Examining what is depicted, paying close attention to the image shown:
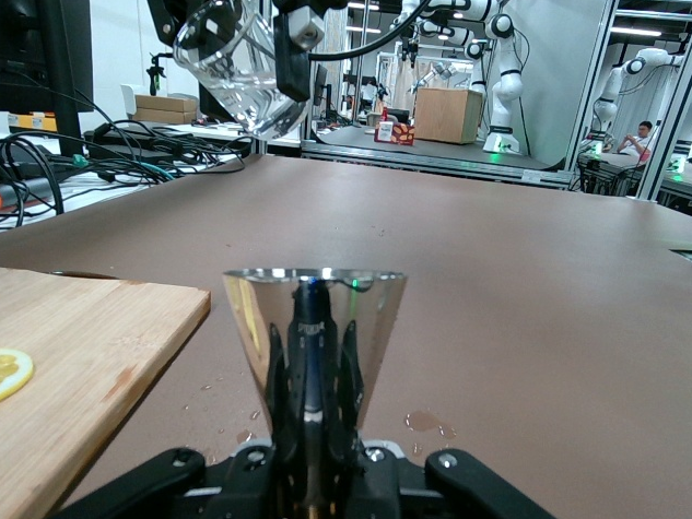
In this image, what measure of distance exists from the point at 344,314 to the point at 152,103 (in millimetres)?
2581

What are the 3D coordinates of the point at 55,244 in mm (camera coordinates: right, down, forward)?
(-322, -17, 468)

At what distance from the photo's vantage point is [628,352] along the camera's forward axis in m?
0.361

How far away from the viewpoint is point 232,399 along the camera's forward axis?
0.258 metres

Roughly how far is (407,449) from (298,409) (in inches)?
6.26

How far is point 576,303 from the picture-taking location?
453 mm

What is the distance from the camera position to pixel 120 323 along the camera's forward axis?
29.6 centimetres

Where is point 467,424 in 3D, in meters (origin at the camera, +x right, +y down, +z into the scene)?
(0.074, 0.101, 0.257)

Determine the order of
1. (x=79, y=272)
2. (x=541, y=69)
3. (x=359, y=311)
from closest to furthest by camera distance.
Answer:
(x=359, y=311) → (x=79, y=272) → (x=541, y=69)

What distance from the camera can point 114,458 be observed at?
0.686 feet

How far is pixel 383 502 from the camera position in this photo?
0.296 ft

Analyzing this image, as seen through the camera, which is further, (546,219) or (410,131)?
(410,131)

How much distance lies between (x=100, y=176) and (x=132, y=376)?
69.7cm

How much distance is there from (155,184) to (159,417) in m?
0.702

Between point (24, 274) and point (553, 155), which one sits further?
point (553, 155)

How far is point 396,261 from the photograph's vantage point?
1.715 ft

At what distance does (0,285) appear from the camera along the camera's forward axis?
0.332 m

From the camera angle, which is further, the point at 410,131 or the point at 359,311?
the point at 410,131

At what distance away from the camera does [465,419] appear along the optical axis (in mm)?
261

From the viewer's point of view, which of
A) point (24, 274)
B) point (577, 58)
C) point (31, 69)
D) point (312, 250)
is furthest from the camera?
point (577, 58)

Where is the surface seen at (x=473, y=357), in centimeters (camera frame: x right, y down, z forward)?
(10.0, 7.7, 32.9)

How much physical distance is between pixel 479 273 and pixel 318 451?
44.6 centimetres

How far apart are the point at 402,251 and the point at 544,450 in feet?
1.137
